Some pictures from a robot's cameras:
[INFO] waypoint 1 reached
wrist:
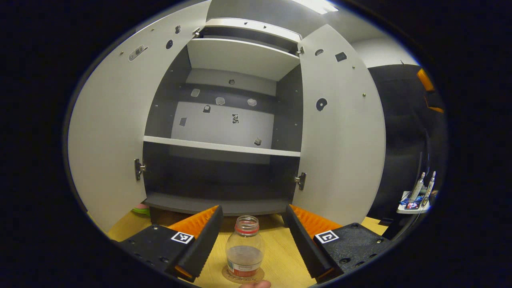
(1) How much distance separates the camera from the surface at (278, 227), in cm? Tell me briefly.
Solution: Roughly 39.1cm.
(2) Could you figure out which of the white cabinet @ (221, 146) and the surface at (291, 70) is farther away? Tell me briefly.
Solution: The surface at (291, 70) is more distant.
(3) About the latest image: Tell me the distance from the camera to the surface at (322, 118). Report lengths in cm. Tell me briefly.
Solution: Approximately 30.6cm.
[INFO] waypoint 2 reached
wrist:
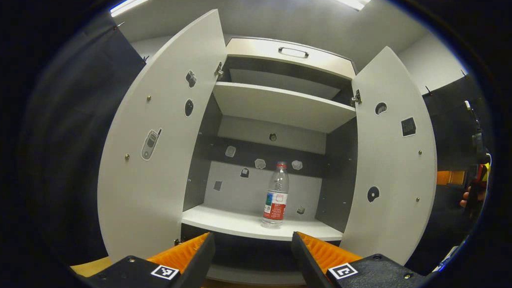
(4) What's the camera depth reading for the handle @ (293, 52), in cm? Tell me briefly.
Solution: Close to 48.3cm.
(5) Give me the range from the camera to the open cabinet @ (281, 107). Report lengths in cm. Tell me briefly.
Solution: Looks like 53.5cm.
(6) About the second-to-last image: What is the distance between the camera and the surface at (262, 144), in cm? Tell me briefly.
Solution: About 62.8cm.
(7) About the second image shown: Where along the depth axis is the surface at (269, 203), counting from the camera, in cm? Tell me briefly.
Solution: It's roughly 42.2cm from the lens.
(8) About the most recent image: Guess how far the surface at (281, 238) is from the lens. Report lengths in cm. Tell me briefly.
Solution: Approximately 34.0cm.
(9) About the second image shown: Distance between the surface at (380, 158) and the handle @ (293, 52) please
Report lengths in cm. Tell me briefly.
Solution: They're about 48.7cm apart.
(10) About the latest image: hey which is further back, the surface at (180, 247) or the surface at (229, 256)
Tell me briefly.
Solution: The surface at (229, 256) is farther.
